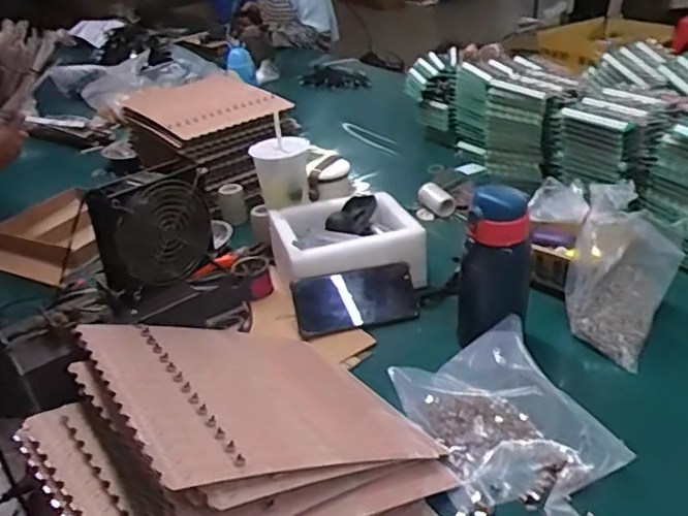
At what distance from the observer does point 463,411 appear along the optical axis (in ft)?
2.14

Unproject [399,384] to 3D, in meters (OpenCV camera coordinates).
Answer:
(0.063, 0.144, 0.692)

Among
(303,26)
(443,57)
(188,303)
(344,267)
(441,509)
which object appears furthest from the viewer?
(303,26)

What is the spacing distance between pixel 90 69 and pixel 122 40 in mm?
746

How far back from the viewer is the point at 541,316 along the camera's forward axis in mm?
780

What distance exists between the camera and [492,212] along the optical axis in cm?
66.4

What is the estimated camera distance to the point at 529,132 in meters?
1.00

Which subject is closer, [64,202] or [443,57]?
[64,202]

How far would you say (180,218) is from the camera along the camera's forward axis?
2.110ft

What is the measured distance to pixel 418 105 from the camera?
1327mm

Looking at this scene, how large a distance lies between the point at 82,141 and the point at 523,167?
1020 millimetres

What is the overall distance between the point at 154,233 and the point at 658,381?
29.62 inches

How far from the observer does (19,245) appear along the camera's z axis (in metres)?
1.02

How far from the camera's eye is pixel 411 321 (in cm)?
82.2

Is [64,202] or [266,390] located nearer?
[266,390]

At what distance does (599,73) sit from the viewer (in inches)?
41.70

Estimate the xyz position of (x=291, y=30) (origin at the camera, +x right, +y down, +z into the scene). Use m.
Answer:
(-0.218, -0.953, 2.541)

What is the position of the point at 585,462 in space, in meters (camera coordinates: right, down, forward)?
(0.231, 0.196, 0.582)

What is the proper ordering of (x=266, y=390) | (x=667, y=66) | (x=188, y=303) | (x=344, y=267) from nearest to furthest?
(x=188, y=303), (x=266, y=390), (x=344, y=267), (x=667, y=66)

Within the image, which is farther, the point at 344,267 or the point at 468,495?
the point at 344,267

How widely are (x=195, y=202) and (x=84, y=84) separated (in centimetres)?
137.8

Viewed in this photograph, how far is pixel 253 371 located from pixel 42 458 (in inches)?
9.96

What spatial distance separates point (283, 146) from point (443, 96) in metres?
0.55
